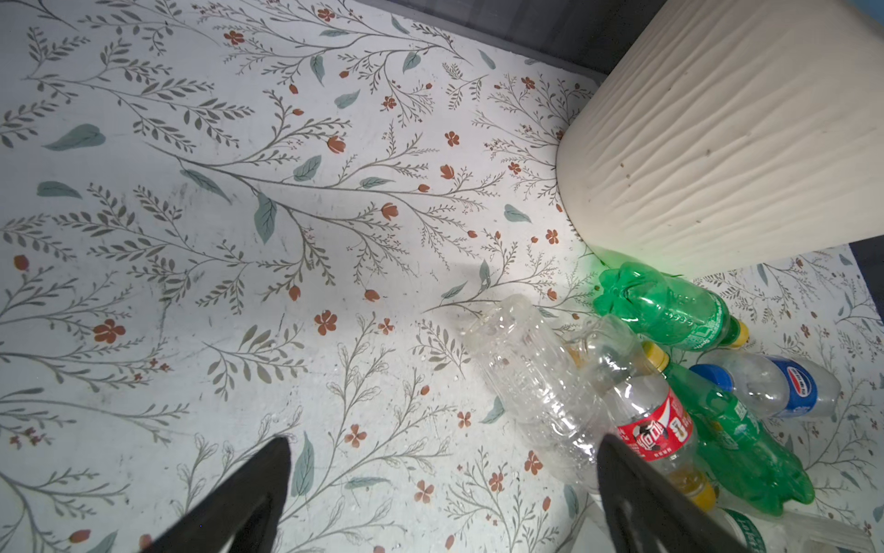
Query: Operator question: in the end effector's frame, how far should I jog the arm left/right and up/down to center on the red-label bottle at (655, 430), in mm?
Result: 161 millimeters right, 112 millimeters down
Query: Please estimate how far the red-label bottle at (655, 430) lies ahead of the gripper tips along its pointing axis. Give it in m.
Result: about 0.096 meters
